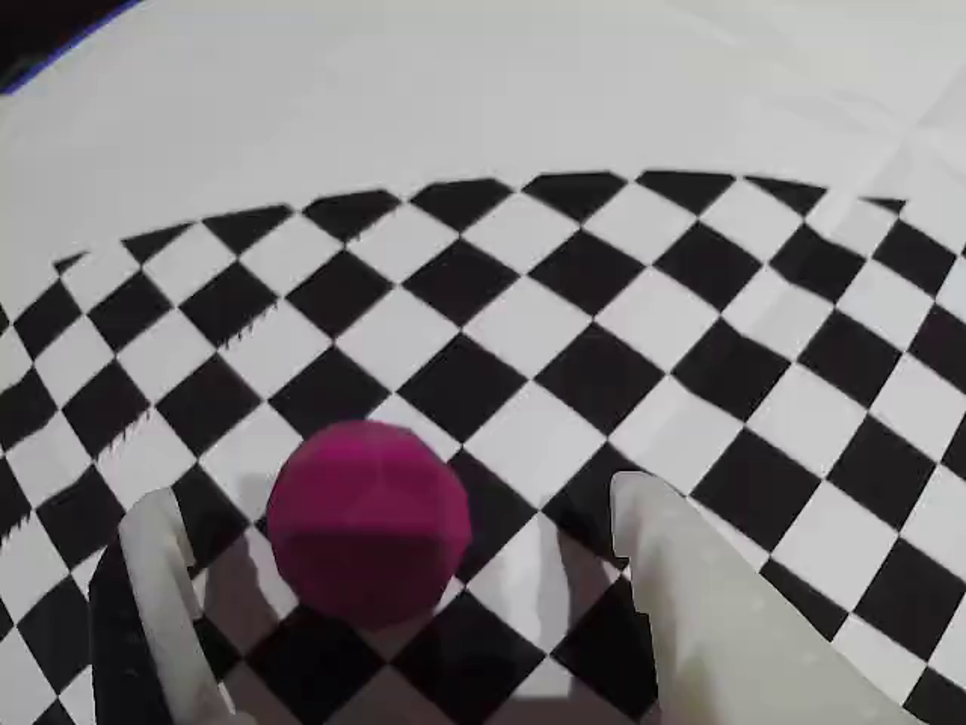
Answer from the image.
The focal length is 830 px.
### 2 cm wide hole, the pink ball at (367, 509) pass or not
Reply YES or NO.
NO

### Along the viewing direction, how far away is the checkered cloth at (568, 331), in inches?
about 7.0 in

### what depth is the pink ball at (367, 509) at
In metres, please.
about 0.119 m

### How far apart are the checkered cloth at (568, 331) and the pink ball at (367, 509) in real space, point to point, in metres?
about 0.071 m

